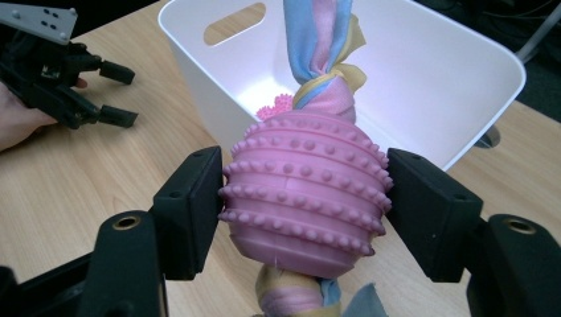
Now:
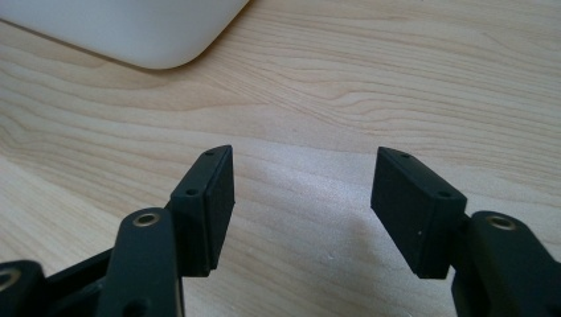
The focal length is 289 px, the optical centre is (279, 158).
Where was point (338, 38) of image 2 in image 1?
hidden
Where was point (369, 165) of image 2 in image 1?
out of view
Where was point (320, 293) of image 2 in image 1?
out of view
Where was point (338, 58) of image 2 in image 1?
[434, 290]
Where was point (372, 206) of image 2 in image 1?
on the gripper
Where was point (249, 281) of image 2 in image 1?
out of view
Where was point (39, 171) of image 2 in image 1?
[242, 292]
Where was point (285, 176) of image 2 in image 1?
out of view
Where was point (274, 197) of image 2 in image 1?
out of view
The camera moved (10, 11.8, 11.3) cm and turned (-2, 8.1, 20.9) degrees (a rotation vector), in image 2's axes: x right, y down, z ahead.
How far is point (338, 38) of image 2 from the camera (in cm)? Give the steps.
Same point in image 1: hidden, so can't triangulate
Depth: about 17.6 cm
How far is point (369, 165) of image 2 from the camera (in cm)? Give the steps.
Same point in image 1: out of view, so can't triangulate
Depth: about 13.3 cm
